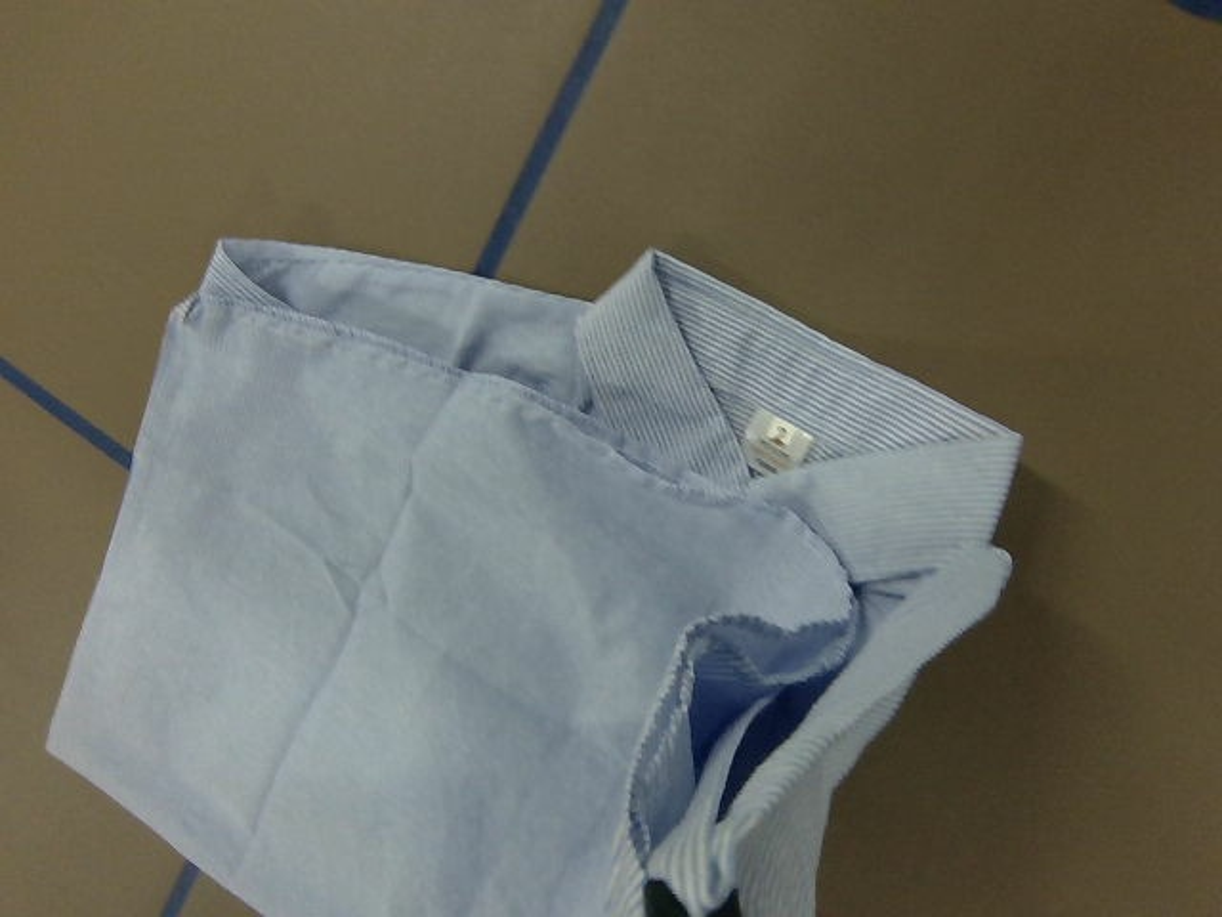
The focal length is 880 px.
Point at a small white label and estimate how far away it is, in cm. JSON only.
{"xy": [774, 444], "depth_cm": 35.3}
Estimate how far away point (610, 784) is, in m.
0.39
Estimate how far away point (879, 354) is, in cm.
34.3
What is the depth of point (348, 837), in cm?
44.2
